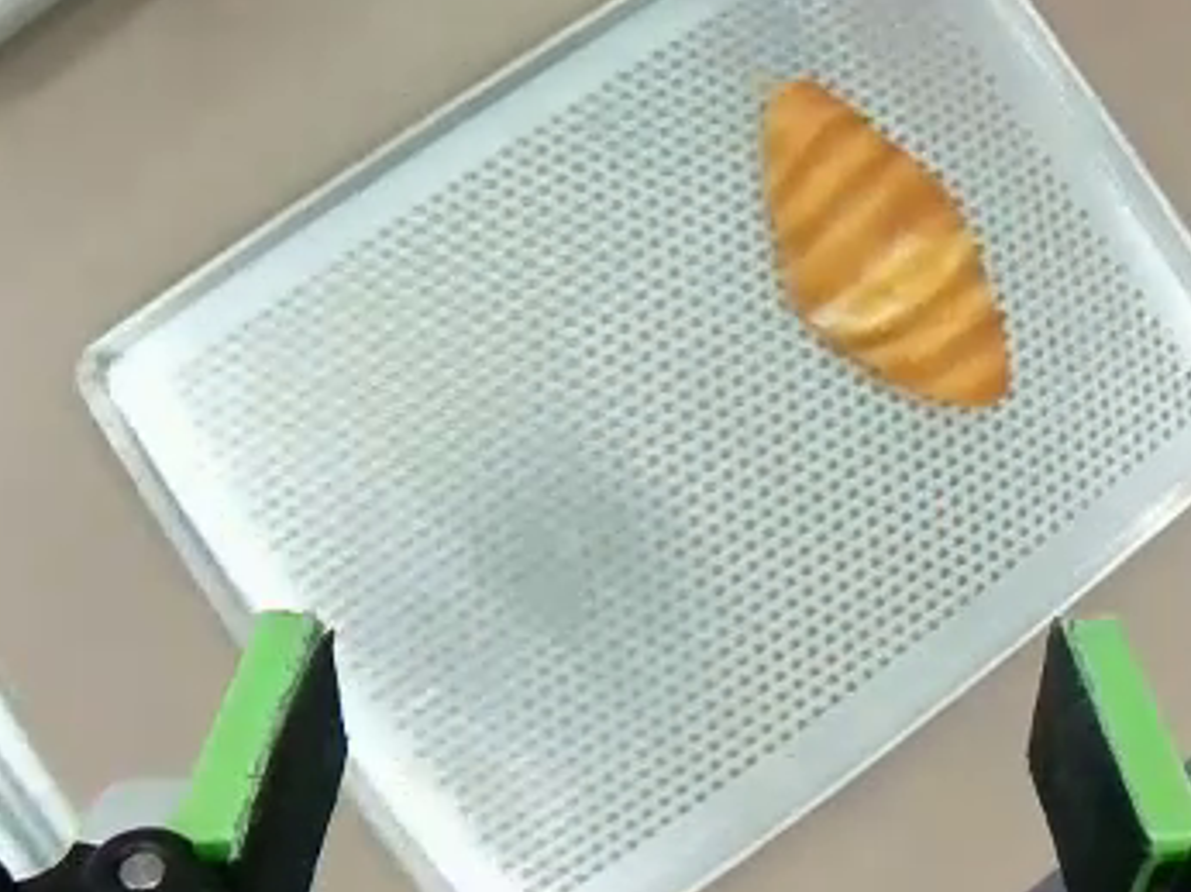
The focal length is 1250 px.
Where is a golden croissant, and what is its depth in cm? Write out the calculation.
Pixel: (882, 270)
Edge pixels: (765, 144), (1006, 385)
Size in pixels = sqrt((1006 - 765)**2 + (385 - 144)**2) = 341 px
Actual size ~ 13.2 cm
Depth = focal length * actual size / size in pixels = 1250 * 13.2 / 341 = 48.4 cm
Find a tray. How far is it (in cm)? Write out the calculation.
Pixel: (645, 569)
Edge pixels: (477, 91), (914, 727)
Size in pixels = sqrt((914 - 477)**2 + (727 - 91)**2) = 772 px
Actual size ~ 30.8 cm
Depth = focal length * actual size / size in pixels = 1250 * 30.8 / 772 = 49.9 cm
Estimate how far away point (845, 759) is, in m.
0.47
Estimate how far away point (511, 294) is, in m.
0.48
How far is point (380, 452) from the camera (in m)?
0.47
